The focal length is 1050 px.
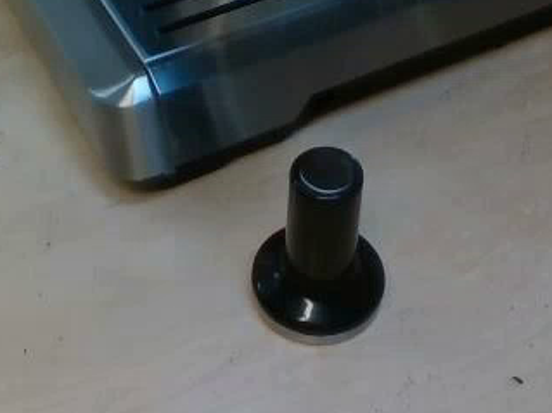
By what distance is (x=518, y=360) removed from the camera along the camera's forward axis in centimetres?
38.2

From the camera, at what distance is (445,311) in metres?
0.394

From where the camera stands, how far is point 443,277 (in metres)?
0.404

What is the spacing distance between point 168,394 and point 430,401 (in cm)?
9.1

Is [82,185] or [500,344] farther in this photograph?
[82,185]

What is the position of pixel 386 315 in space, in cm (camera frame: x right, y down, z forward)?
(4.1, 4.0, 39.2)

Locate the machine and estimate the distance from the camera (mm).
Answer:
(166,73), 395 mm

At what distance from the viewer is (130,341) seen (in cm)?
38.2

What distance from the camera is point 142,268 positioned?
0.403 meters

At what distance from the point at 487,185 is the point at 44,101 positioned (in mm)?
195

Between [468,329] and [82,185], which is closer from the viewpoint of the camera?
[468,329]

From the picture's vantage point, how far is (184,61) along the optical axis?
1.305ft

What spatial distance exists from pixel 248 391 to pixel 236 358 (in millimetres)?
14

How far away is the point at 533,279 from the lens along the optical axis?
40.5 centimetres

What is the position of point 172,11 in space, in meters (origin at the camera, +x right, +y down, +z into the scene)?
(-0.041, -0.078, 0.415)

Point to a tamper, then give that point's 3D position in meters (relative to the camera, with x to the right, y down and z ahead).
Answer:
(320, 246), at (0.015, 0.014, 0.361)

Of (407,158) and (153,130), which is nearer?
(153,130)

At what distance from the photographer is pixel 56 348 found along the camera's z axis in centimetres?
37.9

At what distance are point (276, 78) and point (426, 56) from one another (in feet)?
0.327
